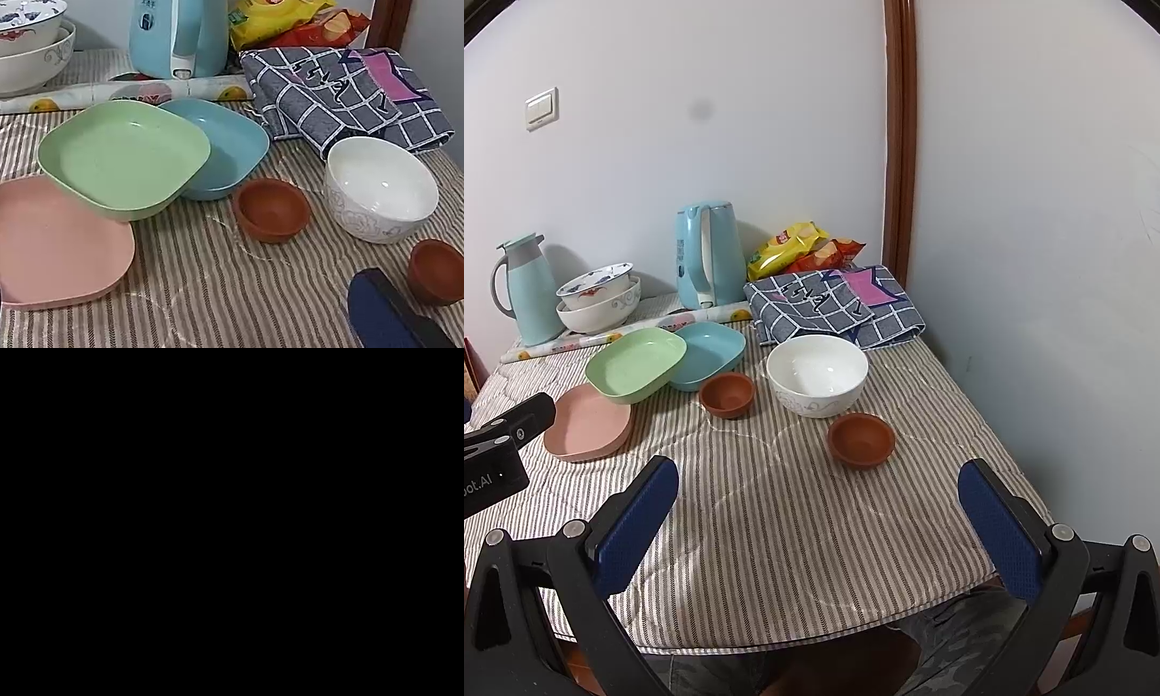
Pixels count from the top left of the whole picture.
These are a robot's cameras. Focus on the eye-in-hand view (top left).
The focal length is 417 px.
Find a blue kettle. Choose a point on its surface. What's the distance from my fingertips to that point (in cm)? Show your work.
Where the fingertips would meet: at (175, 260), depth ≈ 13.1 cm
Blue kettle: at (183, 7), depth ≈ 46.2 cm
Forward = object depth - fingertip depth = 46.2 - 13.1 = 33.1 cm
Right of the fingertips ≈ 0.9 cm
Down from the fingertips ≈ -20.2 cm
Distance = √(forward² + right² + down²) = √(33.1² + 0.9² + (-20.2)²) = 38.8 cm
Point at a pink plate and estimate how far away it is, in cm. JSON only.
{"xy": [51, 240], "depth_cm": 35.4}
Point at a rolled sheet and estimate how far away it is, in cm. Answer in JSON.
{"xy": [47, 105], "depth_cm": 50.6}
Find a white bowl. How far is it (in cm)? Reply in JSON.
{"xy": [380, 188], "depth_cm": 40.6}
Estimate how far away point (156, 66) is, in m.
0.567
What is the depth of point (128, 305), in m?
0.314
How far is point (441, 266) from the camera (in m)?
0.331
